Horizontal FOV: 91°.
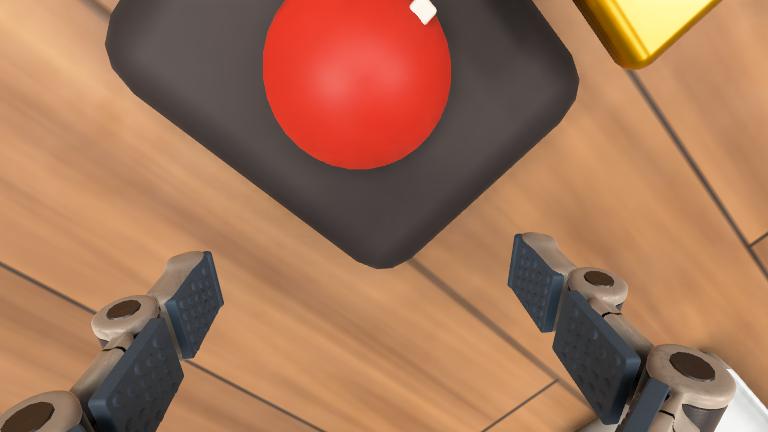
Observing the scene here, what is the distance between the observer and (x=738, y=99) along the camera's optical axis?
173mm

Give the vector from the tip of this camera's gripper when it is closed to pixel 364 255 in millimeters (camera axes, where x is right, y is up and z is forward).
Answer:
(-1, 4, 4)

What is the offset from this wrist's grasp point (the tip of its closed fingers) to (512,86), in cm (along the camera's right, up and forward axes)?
(4.6, 5.9, -2.1)

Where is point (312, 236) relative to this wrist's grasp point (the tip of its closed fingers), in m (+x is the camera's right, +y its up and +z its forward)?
(-0.029, 0.009, 0.047)

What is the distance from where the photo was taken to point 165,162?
6.47 inches

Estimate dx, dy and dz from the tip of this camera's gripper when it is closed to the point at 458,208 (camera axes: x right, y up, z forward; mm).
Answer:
(33, 21, 1)

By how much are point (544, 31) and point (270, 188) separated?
0.334 ft

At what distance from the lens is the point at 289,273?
19.3 centimetres

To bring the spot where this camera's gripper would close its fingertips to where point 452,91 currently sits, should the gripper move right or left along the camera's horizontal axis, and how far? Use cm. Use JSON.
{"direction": "right", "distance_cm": 2.7}

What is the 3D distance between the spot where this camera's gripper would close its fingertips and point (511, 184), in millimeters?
87

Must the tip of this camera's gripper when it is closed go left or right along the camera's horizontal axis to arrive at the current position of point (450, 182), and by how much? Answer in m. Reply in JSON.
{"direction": "right", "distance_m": 0.029}

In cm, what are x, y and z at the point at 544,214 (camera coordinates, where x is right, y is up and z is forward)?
(8.1, 0.1, 19.0)

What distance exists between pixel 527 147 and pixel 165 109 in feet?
0.393

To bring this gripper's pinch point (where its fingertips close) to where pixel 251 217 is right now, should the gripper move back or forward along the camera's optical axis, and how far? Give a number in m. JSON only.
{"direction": "forward", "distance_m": 0.040}

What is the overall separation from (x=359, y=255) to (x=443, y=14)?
3.37 inches

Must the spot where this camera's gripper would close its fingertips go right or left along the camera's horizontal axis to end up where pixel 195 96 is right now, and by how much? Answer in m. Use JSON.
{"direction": "left", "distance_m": 0.050}

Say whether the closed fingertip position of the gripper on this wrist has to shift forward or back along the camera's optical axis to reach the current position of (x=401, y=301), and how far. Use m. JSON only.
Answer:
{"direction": "forward", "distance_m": 0.068}

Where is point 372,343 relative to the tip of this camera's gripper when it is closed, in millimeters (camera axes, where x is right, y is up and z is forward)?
(-1, -55, 79)

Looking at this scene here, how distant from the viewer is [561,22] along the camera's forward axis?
0.153 m

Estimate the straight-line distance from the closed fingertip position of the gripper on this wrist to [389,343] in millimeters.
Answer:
98
